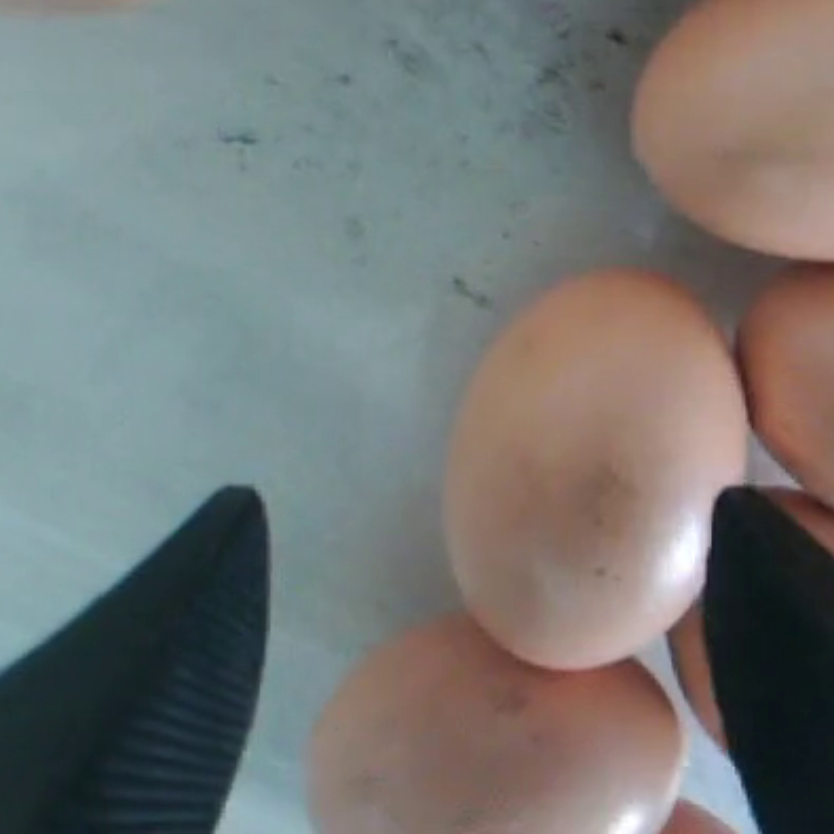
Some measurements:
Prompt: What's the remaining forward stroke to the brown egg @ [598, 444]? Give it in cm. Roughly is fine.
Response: 2 cm

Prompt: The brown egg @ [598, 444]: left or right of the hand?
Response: right

